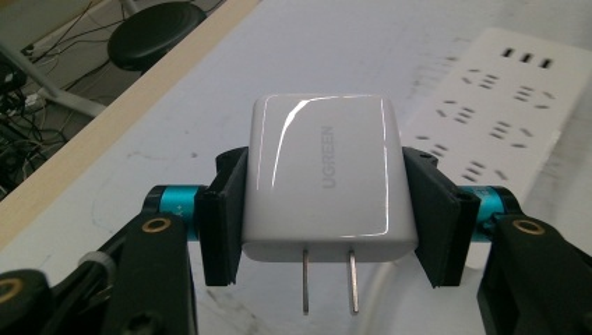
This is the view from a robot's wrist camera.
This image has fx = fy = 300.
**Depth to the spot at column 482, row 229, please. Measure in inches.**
roughly 2.9 inches

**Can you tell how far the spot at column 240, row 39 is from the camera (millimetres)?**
roughly 373 millimetres

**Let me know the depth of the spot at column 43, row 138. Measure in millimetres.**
roughly 1365 millimetres

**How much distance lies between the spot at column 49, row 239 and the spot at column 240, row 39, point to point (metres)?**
roughly 0.285 metres

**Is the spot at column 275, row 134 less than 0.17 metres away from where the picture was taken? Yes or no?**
yes

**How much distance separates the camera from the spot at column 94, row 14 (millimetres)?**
roughly 1977 millimetres

